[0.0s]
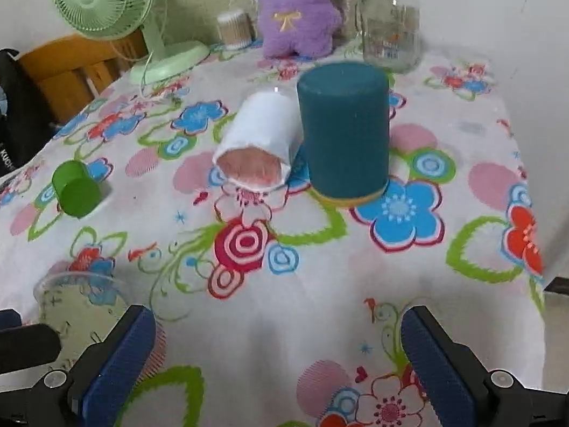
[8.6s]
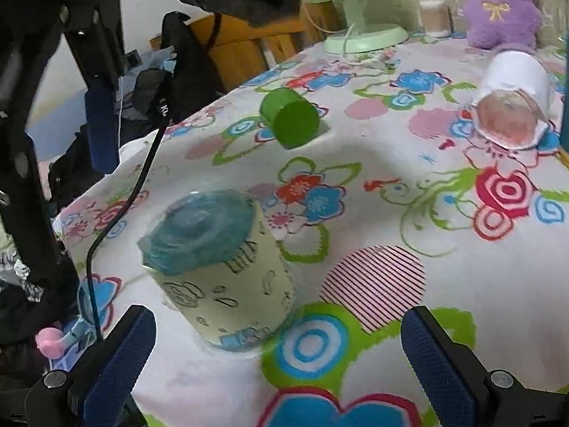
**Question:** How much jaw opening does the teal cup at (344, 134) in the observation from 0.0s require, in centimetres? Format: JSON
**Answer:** {"answer_cm": 6.1}

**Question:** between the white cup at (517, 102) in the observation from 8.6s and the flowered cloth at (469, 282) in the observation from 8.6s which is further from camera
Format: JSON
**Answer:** {"answer": "white cup"}

